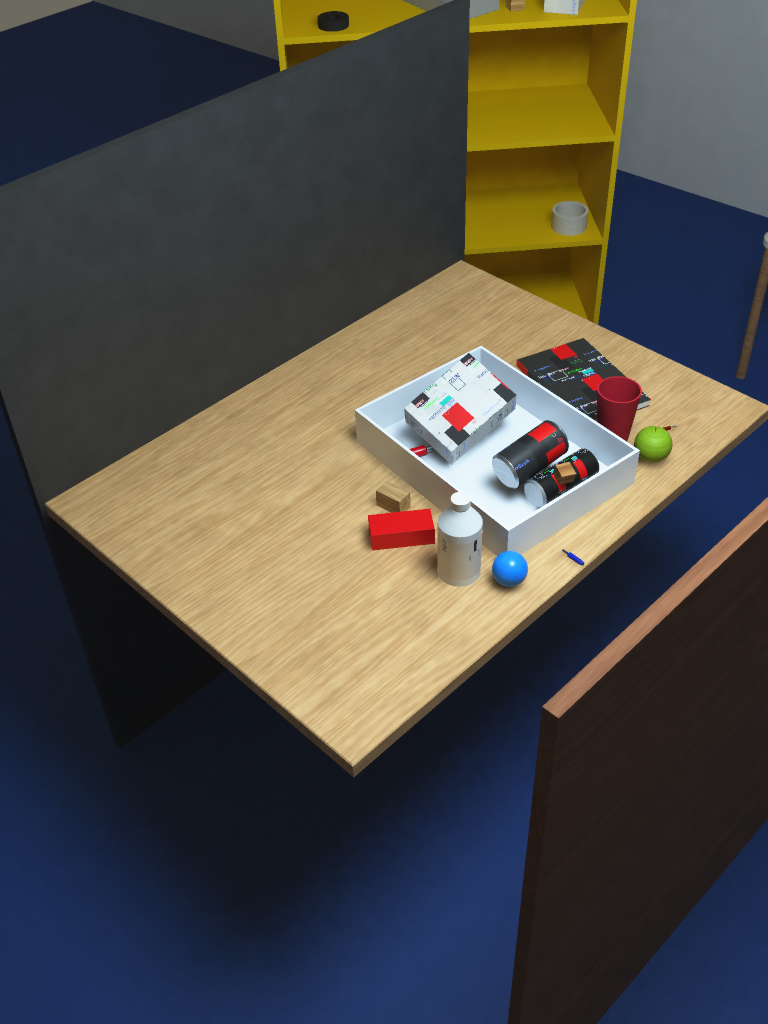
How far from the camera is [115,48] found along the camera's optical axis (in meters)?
5.339

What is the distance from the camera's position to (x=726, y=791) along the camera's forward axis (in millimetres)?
1828

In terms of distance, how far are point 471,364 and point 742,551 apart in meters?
0.846

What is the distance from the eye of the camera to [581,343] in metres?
2.216

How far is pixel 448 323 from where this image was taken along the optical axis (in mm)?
2308

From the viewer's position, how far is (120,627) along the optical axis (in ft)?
7.386

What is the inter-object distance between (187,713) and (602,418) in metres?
1.161

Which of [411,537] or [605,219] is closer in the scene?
[411,537]

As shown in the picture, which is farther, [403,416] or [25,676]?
[25,676]

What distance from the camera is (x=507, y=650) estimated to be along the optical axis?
8.555ft

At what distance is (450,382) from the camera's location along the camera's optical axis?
1.982 meters

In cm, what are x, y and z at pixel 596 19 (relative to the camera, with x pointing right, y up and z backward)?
(46.7, 108.1, -245.9)

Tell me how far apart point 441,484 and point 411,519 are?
0.080 metres

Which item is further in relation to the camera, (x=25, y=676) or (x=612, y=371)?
(x=25, y=676)

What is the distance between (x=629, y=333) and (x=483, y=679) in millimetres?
1453

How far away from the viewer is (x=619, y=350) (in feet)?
7.287

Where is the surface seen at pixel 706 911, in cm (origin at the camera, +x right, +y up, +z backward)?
(61.4, -76.1, -213.2)
